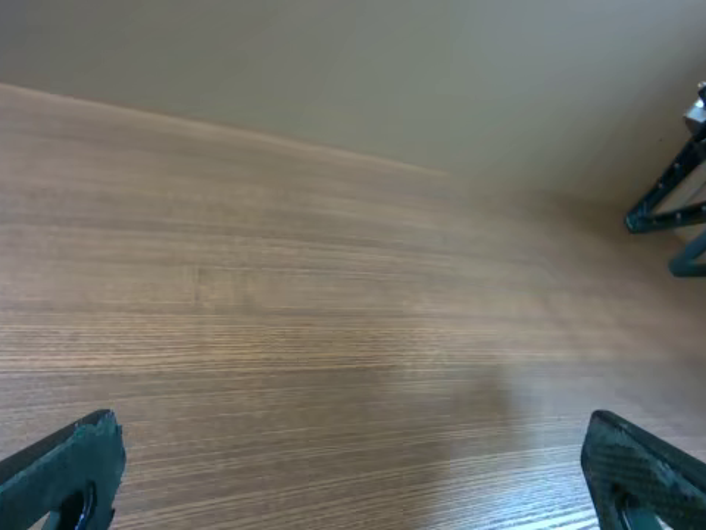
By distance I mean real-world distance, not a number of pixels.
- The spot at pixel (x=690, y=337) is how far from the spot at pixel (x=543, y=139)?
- Taking depth into account, the spot at pixel (x=543, y=139) and the spot at pixel (x=690, y=337) are 36.1 cm apart.
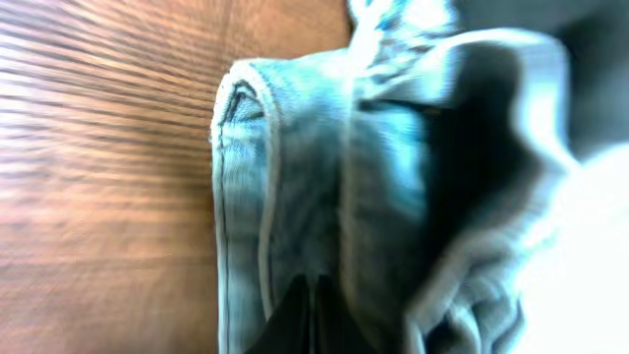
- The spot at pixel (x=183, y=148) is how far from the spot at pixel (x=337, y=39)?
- Taking depth into account, the spot at pixel (x=337, y=39) and the spot at pixel (x=183, y=148) are 6.6 cm apart.
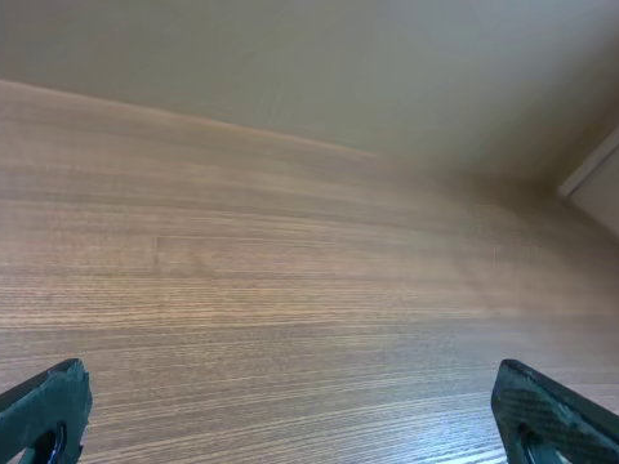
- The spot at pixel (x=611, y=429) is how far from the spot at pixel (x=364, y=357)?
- Taking depth into account, the spot at pixel (x=364, y=357) and the spot at pixel (x=611, y=429) are 29.6 cm apart.
